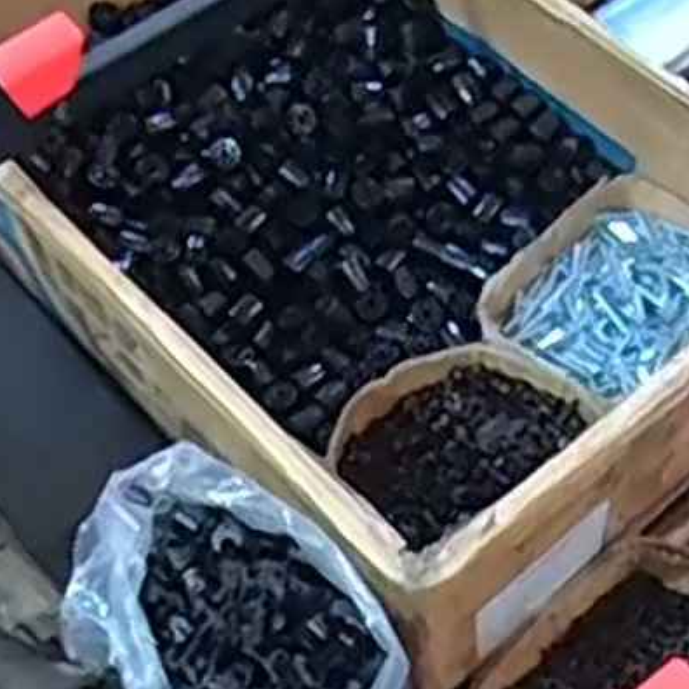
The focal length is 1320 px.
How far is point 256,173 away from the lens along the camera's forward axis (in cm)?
92.4

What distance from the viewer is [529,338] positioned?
847 millimetres

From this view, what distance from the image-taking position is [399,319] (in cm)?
86.7

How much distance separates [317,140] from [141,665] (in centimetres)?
43.5

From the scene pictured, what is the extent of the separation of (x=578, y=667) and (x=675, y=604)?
0.228ft

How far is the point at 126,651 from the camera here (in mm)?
628

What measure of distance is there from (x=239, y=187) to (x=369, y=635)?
39.4 centimetres

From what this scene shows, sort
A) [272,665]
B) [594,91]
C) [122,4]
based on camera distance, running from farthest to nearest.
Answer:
1. [122,4]
2. [594,91]
3. [272,665]

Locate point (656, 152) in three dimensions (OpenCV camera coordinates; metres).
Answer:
(0.200, -0.123, 0.847)

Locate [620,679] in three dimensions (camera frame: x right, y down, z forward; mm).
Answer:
(161, 196, 767)

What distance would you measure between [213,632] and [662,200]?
42.5 cm

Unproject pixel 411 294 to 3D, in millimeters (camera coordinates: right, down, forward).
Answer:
(45, -33, 884)

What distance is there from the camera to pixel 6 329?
3.185 feet

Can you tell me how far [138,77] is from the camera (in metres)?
0.93

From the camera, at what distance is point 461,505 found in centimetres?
78.6

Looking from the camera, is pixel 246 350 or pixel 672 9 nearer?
pixel 246 350

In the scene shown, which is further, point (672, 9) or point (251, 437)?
point (672, 9)

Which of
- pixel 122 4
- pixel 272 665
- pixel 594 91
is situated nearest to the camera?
pixel 272 665

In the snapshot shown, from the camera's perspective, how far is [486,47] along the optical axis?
0.94m

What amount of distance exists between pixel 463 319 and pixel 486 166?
0.373 feet

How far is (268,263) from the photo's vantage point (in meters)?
0.89

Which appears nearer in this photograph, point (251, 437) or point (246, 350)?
point (251, 437)

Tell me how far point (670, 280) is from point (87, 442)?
0.42m
